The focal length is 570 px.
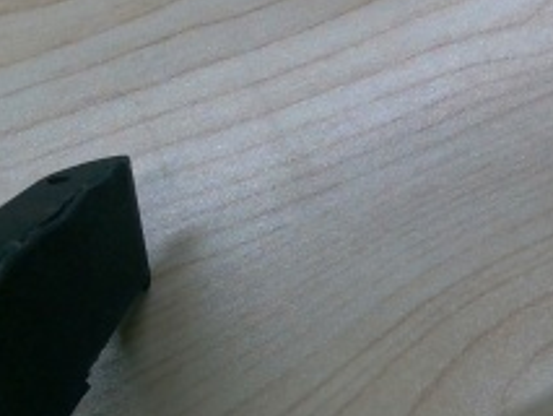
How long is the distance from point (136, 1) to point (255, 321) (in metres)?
0.072

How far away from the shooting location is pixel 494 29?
0.355ft

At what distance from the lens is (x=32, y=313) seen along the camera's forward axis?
0.218 ft

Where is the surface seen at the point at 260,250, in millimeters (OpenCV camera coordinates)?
(-2, 7, 100)

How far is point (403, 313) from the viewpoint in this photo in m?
0.092

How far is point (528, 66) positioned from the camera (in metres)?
0.104

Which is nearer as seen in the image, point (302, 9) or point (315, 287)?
point (315, 287)

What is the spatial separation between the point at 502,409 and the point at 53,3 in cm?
11.7

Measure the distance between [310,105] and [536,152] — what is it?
0.143 feet

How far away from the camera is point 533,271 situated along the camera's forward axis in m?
0.091

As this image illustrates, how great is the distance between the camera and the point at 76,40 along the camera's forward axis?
0.398ft

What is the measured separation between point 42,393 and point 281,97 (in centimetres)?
6.5

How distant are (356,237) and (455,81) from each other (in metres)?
0.037

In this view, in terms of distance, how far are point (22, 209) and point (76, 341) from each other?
0.056ft

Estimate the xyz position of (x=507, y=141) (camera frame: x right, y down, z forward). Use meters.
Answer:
(0.043, -0.012, 0.099)

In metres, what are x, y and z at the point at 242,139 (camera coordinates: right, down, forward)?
(-0.006, -0.013, 0.108)

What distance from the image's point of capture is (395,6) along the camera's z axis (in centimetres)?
11.4

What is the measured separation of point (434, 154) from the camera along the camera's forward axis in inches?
3.97

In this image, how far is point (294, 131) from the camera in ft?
0.351
